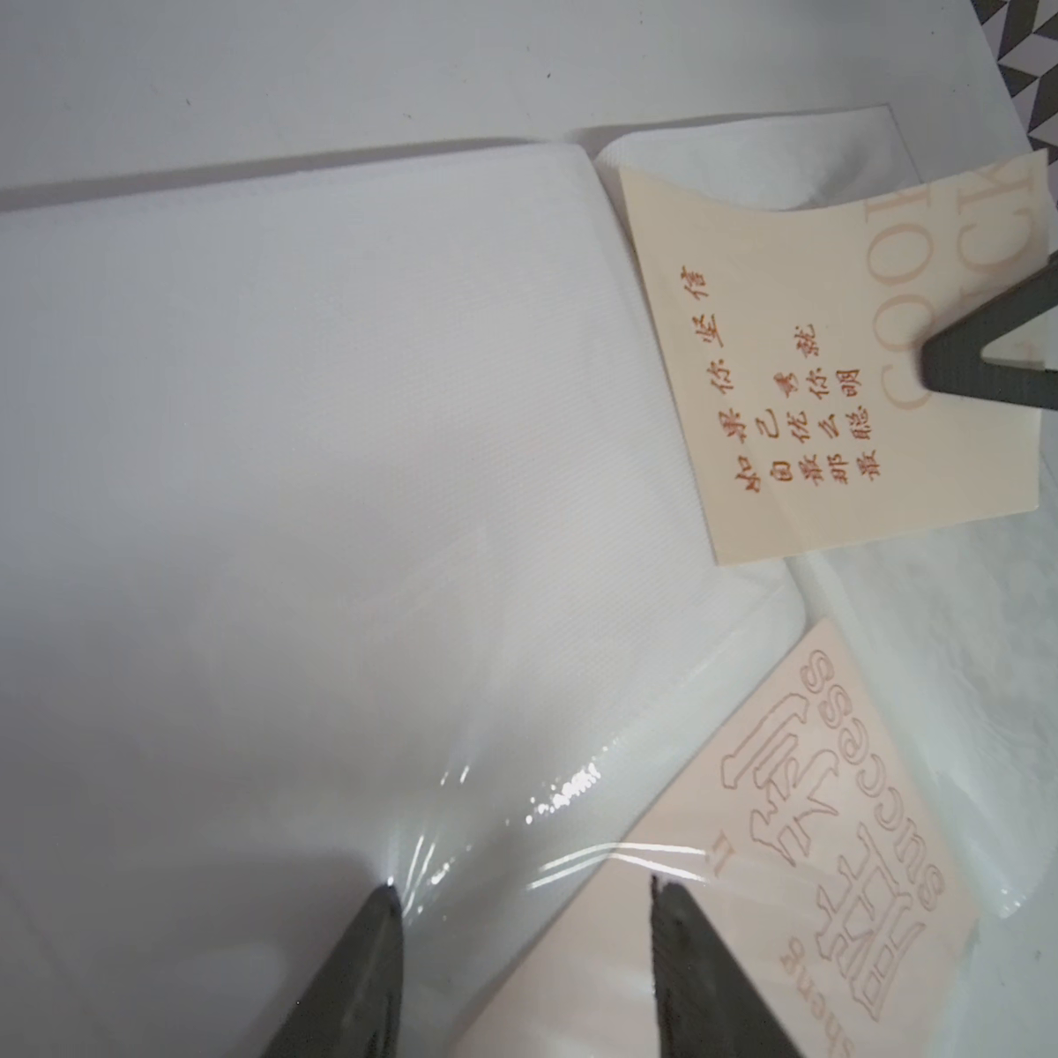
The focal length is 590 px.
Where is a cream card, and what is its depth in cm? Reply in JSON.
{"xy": [796, 302], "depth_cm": 19.4}
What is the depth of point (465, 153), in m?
0.152
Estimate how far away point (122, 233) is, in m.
0.109
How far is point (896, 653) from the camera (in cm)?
19.9
